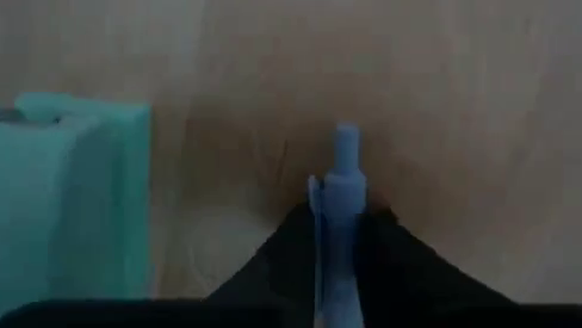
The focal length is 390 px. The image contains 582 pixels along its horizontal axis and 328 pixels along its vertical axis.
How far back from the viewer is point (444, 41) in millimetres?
81

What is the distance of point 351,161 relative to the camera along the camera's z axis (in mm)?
91

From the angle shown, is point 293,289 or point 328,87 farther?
point 328,87

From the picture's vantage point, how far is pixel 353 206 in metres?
0.093

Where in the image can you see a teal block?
[33, 214]

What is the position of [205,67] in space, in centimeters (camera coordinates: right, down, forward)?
(-1.9, -2.1, 8.4)

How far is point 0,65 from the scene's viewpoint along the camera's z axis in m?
0.085

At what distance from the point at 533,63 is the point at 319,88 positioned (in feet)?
0.155

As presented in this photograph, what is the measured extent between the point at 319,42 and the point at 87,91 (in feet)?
0.176

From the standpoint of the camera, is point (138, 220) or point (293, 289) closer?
point (293, 289)

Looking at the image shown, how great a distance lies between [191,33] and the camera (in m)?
0.082

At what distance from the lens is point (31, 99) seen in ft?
0.287

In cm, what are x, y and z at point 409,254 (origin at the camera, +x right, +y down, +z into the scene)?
(2.3, 1.7, 7.4)

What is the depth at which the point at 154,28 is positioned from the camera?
3.23 inches

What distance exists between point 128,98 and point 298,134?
4.0 centimetres

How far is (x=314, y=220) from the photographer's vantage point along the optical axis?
9.3cm

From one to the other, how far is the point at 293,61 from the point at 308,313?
0.051m
